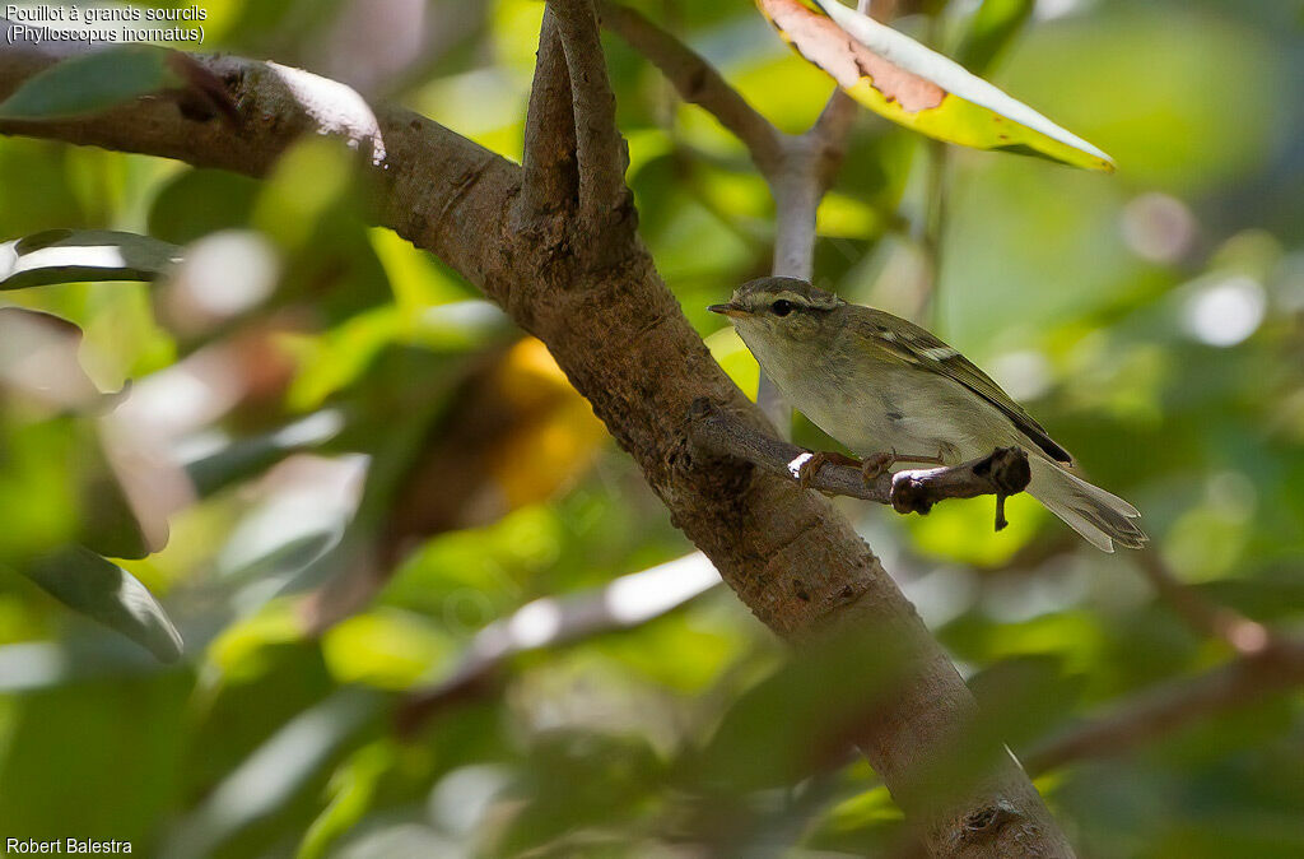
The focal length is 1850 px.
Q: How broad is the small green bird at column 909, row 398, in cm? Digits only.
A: 3.1
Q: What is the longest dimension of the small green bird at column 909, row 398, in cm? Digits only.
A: 10.7
